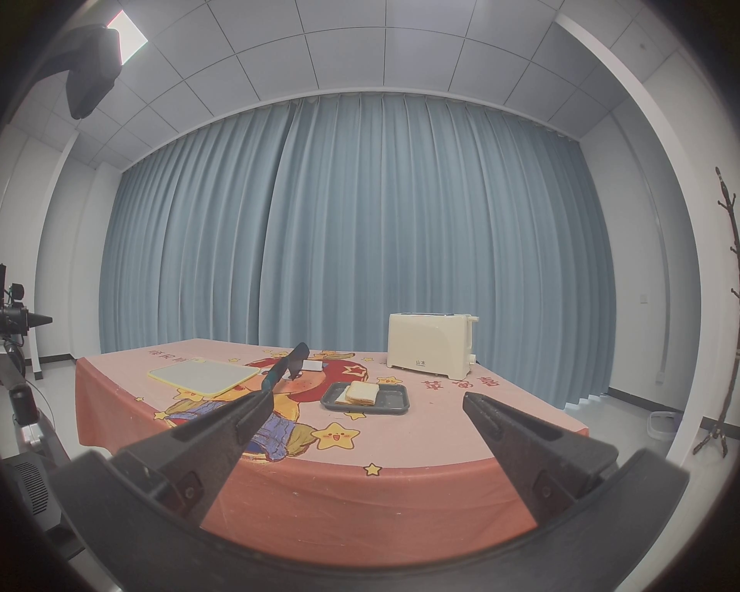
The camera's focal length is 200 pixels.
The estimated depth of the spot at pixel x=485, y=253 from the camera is 1.2 m.
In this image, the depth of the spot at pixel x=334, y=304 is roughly 1.3 m.
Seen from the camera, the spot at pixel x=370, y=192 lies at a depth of 1.3 m.
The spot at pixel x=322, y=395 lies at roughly 0.4 m from the camera.
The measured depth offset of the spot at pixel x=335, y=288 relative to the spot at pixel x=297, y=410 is 1.0 m.
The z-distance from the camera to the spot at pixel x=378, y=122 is 1.3 m.
